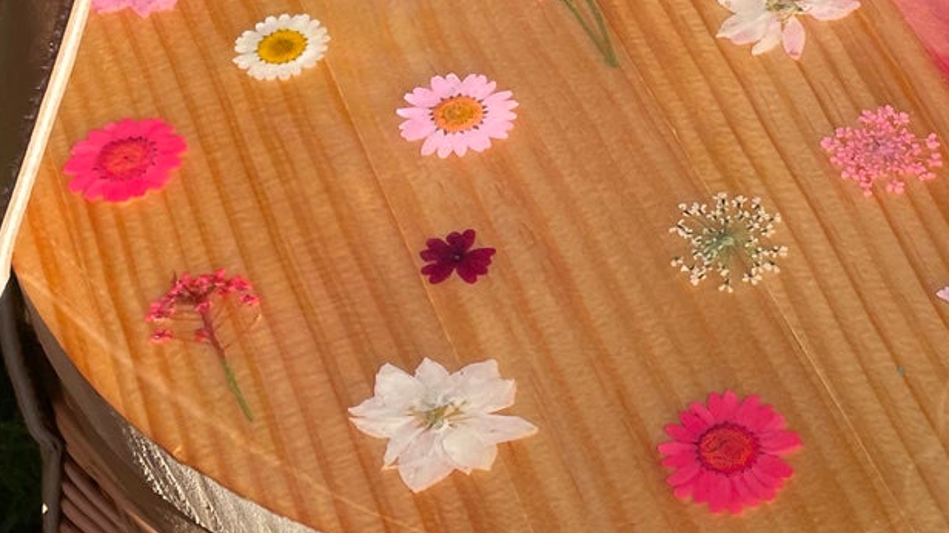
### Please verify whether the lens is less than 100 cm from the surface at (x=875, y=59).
yes

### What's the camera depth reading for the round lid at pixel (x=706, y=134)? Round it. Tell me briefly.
Approximately 73 cm.

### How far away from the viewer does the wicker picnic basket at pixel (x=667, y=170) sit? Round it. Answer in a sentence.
It's 72 cm away.

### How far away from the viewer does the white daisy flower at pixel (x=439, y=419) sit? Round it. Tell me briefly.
Depth: 67 cm.

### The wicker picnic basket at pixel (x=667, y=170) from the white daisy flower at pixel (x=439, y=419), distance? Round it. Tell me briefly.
About 9 cm.

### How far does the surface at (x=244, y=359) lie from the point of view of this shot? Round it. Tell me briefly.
Somewhere near 68 cm.

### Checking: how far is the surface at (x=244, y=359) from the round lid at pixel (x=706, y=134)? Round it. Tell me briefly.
Straight line: 12 cm.

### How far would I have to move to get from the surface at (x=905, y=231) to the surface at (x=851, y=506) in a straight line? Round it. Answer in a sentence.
They're about 8 cm apart.

